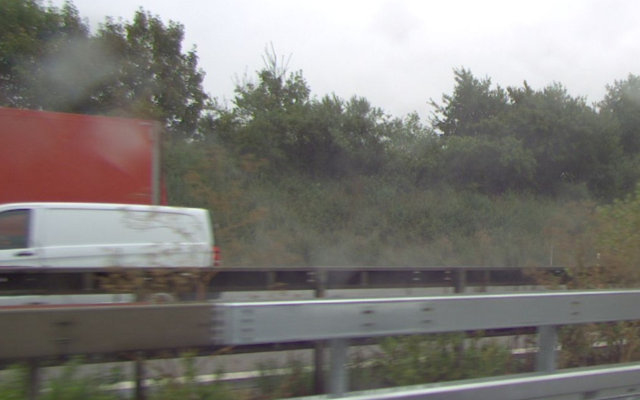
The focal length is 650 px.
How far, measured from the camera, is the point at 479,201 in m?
31.9

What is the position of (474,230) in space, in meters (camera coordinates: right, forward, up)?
(7.35, 30.27, -1.39)

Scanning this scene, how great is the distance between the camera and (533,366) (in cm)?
380

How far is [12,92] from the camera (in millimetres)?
31013

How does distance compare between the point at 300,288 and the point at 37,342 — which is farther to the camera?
the point at 300,288

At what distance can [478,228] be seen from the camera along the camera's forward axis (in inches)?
1194

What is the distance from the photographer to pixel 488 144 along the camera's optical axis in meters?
35.4

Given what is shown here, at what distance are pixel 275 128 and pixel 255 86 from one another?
3712 millimetres

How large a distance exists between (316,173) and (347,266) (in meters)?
25.9

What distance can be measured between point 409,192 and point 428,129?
3.45 metres

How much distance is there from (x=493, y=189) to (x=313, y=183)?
41.9 feet

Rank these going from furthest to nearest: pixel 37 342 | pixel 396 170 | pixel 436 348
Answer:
pixel 396 170 > pixel 436 348 > pixel 37 342

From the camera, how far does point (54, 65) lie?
29.8 meters

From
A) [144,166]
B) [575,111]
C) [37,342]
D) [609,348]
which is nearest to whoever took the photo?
[37,342]

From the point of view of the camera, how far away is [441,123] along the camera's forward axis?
4018 cm

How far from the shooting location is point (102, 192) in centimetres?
1474

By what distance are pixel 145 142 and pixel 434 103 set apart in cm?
2748

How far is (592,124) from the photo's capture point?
119 feet

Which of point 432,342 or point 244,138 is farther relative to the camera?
point 244,138

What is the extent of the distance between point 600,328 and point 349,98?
28563 mm

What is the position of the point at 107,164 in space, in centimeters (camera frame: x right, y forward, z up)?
(-433, 1477, 70)

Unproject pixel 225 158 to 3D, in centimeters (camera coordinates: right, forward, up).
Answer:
(-207, 1566, 92)

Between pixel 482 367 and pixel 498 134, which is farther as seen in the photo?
pixel 498 134
